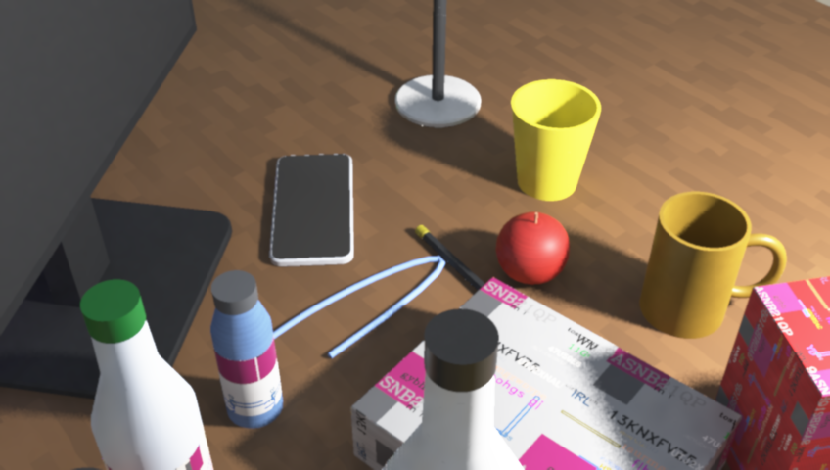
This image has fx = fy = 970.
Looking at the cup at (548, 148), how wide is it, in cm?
Roughly 7 cm.
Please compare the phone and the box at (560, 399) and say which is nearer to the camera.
The box.
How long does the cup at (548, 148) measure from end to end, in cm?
Roughly 11 cm.
